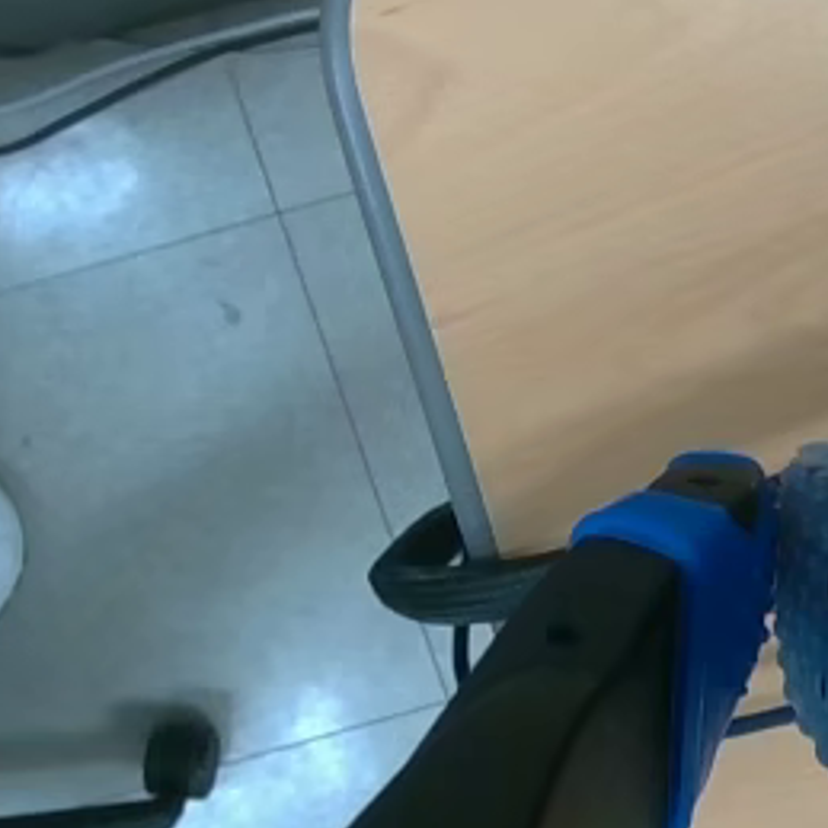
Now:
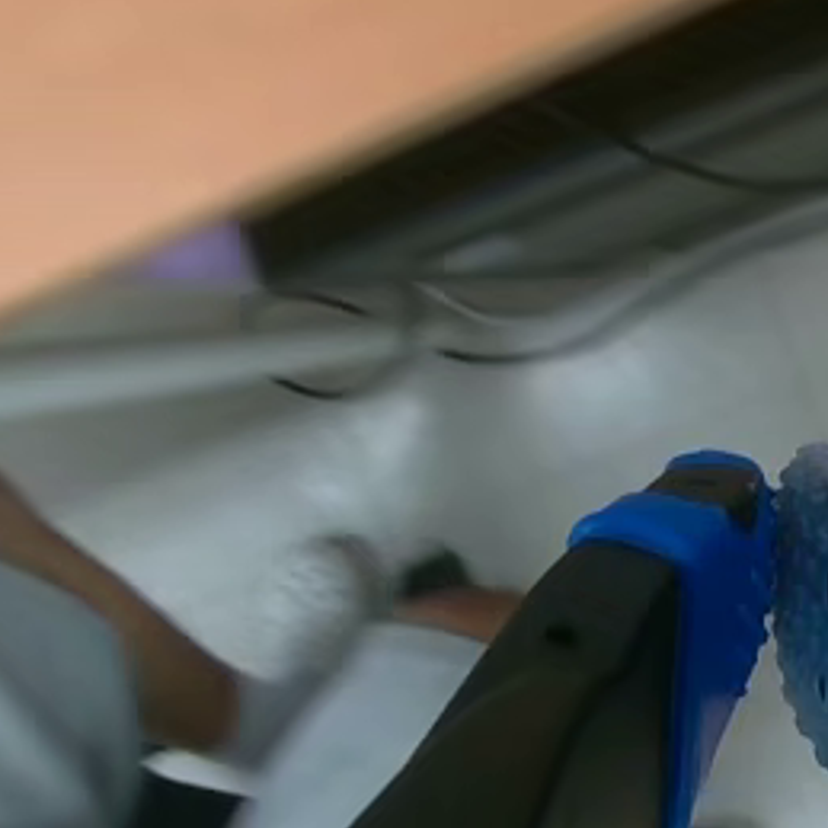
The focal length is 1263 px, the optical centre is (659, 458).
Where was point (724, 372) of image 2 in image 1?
[188, 194]
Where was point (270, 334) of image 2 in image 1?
out of view
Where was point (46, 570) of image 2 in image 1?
out of view
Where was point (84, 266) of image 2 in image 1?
out of view
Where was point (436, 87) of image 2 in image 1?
out of view
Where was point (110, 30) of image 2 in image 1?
out of view
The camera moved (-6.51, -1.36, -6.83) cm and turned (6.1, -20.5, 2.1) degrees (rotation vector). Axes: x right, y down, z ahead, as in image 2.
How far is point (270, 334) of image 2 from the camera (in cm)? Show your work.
Match in image 1: out of view, so can't triangulate
Depth by eye ≈ 93.8 cm
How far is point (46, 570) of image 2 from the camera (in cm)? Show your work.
Match in image 1: out of view, so can't triangulate
Depth by eye ≈ 79.1 cm
